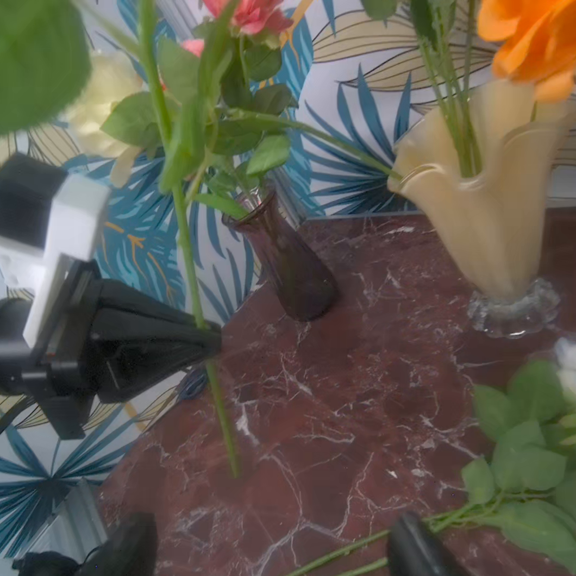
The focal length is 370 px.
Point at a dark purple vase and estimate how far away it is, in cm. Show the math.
Pixel: (293, 265)
Edges: (262, 268), (304, 240)
Apparent size = √((304 − 262)² + (268 − 240)²) = 50 px
Real size ≈ 8.0 cm
Depth = focal length × real size / apparent size = 370 × 8.0 / 50 = 59.2 cm
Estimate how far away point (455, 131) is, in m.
0.366
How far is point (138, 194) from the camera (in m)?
0.707
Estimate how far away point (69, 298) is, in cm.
22.5
